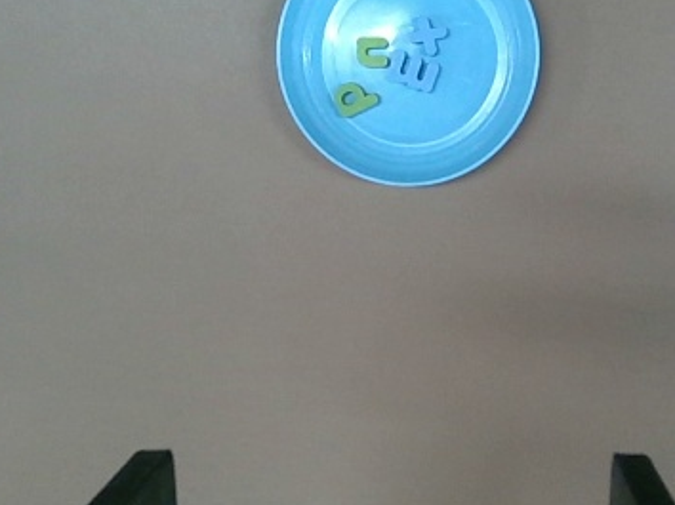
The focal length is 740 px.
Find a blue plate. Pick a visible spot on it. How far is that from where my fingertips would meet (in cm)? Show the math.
Where the fingertips would meet: at (392, 495), depth: about 16.4 cm
Blue plate: at (409, 31), depth: about 57.4 cm
Ahead = object depth - fingertip depth = 57.4 - 16.4 = 41.0 cm
Right of the fingertips: about -1.3 cm
Down from the fingertips: about -20.6 cm
Straight-line distance = sqrt(ahead^2 + right^2 + down^2) = sqrt(41.0^2 + (-1.3)^2 + (-20.6)^2) = 45.9 cm
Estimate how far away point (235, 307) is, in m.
0.619
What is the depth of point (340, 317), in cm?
62.0
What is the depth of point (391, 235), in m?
0.608
